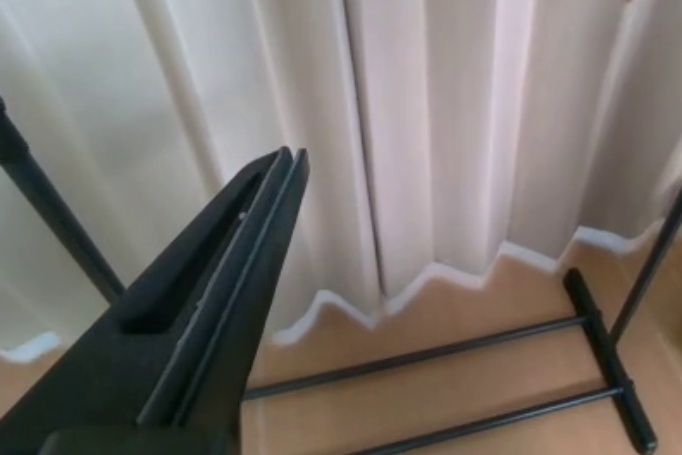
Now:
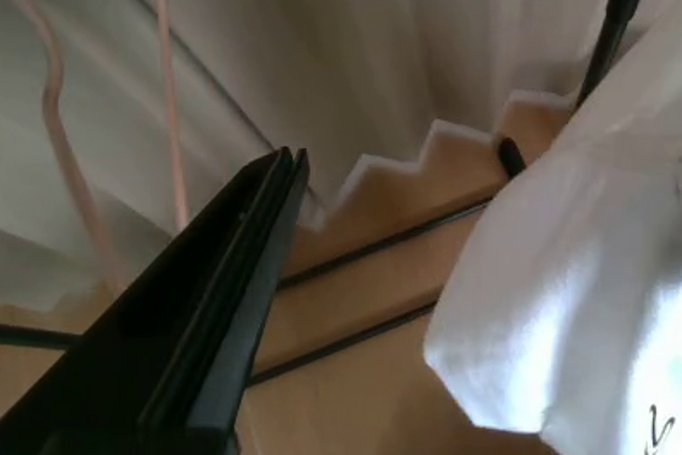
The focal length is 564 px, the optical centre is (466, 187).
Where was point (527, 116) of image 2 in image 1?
[593, 255]
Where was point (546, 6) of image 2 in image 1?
[632, 136]
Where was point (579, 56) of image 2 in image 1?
[657, 193]
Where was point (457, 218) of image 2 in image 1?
[520, 335]
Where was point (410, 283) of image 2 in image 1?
[464, 395]
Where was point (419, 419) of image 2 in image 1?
out of view
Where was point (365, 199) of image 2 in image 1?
[428, 306]
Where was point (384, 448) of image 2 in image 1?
out of view
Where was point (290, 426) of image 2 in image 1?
out of view
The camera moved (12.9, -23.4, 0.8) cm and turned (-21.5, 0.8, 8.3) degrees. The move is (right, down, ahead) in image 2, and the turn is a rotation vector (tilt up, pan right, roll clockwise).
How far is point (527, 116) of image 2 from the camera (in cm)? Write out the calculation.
Same point in image 1: (593, 255)
Lens distortion: small
Corrected for the turn = (593, 255) rotated by (21.5, -0.8, -8.3) degrees = (582, 21)
Disparity in y = 21 − 116 = -95 px
Pixels from centre = 21 − 187 = -166 px
Depth = (focal length × move down − pixels from centre × move ahead) / disparity = (564 × (-23.4) − (-166) × 0.8) / (-95) = (-13197.6 − (-132.8)) / (-95) = -13064.8 / (-95) = 137.5 cm
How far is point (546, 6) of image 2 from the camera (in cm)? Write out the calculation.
Same point in image 1: (632, 136)
Lens distortion: small
Corrected for the turn = (632, 136) rotated by (21.5, -0.8, -8.3) degrees = (616, -122)
Disparity in y = -122 − 6 = -128 px
Pixels from centre = -122 − 187 = -309 px
Depth = (focal length × move down − pixels from centre × move ahead) / disparity = (564 × (-23.4) − (-309) × 0.8) / (-128) = (-13197.6 − (-247.2)) / (-128) = -12950.4 / (-128) = 101.2 cm
